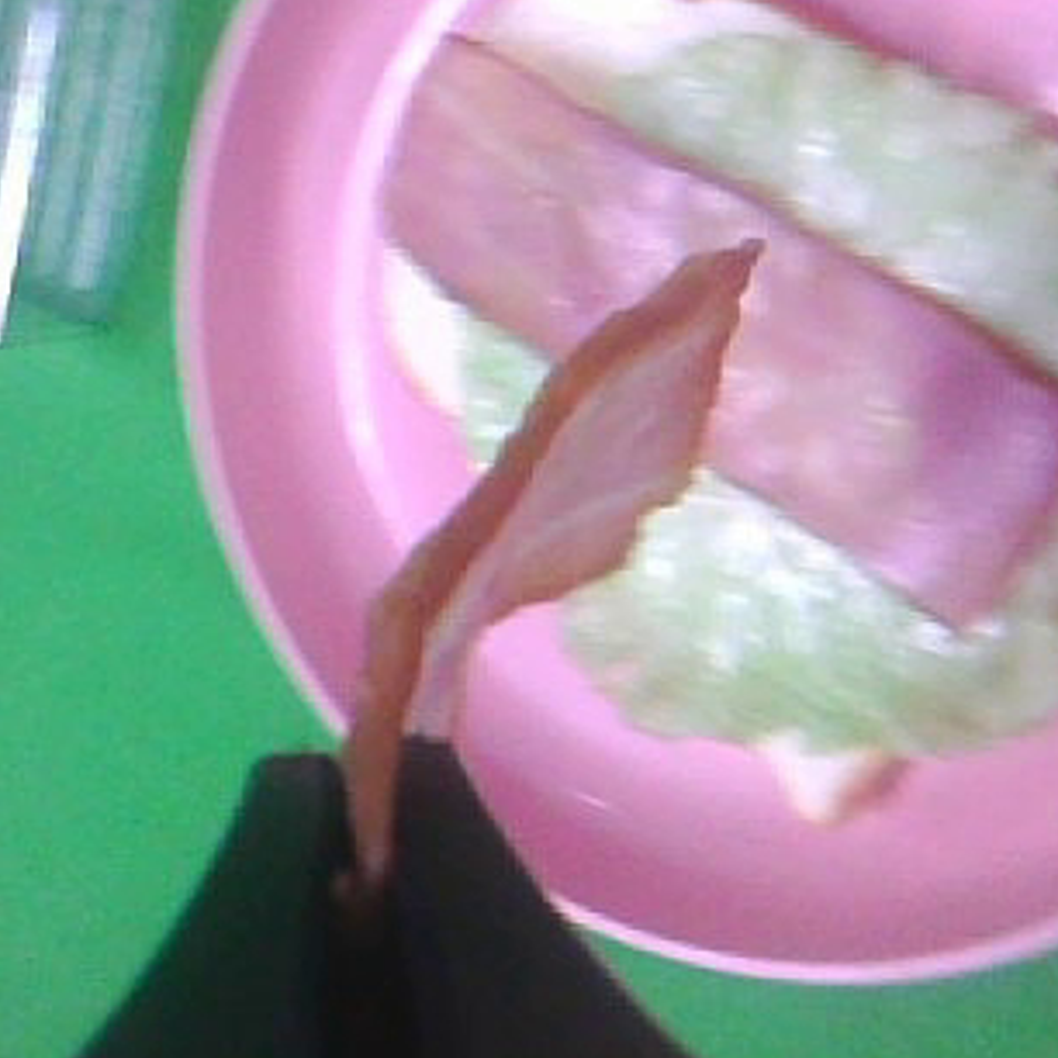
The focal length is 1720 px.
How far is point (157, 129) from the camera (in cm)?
38.4
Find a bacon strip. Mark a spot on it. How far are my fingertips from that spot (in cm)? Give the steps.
Where the fingertips would meet: at (331, 874), depth ≈ 12.0 cm
Bacon strip: at (886, 420), depth ≈ 26.5 cm
Forward = object depth − fingertip depth = 26.5 − 12.0 = 14.5 cm
Right of the fingertips ≈ 8.5 cm
Down from the fingertips ≈ -3.2 cm
Total distance = √(forward² + right² + down²) = √(14.5² + 8.5² + (-3.2)²) = 17.1 cm
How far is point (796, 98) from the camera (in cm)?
27.4
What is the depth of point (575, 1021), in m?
0.082
